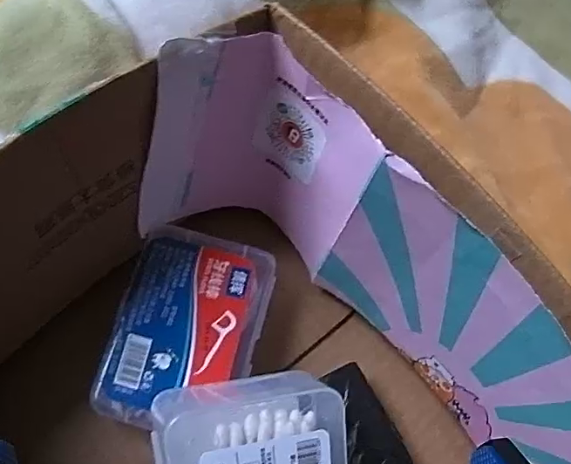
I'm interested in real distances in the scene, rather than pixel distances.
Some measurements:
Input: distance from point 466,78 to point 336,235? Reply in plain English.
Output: The 3D distance between point 466,78 and point 336,235 comes to 0.158 meters.
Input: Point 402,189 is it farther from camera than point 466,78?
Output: no
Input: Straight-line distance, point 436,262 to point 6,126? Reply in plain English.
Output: The distance from point 436,262 to point 6,126 is 0.179 meters.
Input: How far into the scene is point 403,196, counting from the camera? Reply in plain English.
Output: The distance from the camera to point 403,196 is 0.167 meters.
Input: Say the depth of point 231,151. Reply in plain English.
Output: Point 231,151 lies at roughly 0.208 meters from the camera.
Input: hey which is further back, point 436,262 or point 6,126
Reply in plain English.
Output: Between point 436,262 and point 6,126, the more distant from the lens is point 6,126.
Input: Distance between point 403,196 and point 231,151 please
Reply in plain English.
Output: Taking depth into account, point 403,196 and point 231,151 are 0.074 meters apart.
